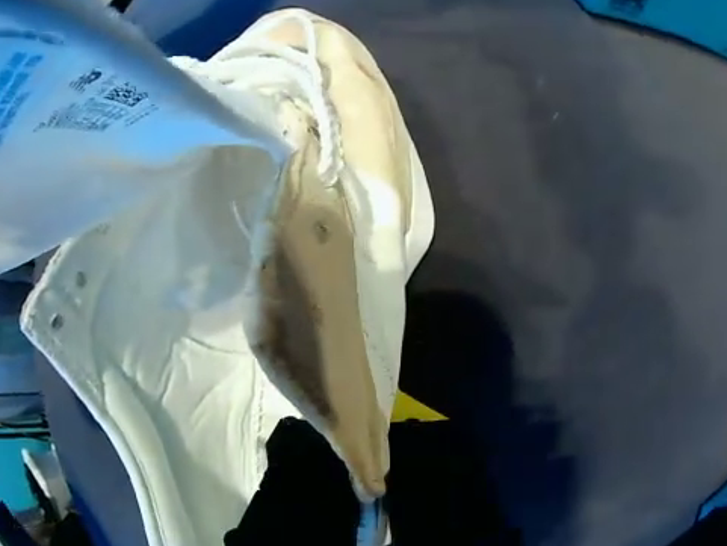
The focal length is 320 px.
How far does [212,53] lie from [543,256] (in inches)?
11.87

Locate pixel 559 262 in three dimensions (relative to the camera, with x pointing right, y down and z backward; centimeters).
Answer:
(9.7, -0.5, -13.6)

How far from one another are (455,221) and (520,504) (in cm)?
15.5

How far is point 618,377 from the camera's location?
4.69 inches

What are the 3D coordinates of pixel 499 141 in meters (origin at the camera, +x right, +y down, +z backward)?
(0.073, -0.071, -0.150)

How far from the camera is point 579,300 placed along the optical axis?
131mm

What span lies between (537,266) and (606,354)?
0.200ft

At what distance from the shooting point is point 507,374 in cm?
13.4

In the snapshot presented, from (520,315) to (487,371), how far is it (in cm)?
3.1

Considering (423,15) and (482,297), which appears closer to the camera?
(482,297)

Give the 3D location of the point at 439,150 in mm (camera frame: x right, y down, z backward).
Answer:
(40, -65, -156)

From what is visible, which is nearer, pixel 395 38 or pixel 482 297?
pixel 482 297

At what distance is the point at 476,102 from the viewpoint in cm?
15.6

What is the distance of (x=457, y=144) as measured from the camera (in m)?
0.15

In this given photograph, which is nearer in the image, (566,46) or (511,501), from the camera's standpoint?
(511,501)

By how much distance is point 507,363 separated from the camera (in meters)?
0.14

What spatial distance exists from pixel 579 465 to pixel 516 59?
0.803 feet

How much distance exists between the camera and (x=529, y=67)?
0.502 ft

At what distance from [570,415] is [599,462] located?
0.04 m

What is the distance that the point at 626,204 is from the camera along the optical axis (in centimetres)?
13.0

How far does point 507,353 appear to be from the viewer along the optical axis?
5.32 inches
